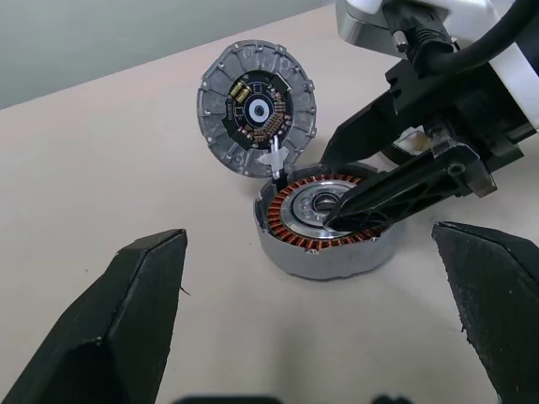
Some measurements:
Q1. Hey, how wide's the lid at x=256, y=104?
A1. Approximately 2.9 inches.

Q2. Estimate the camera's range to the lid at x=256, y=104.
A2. 8.7 inches or so.

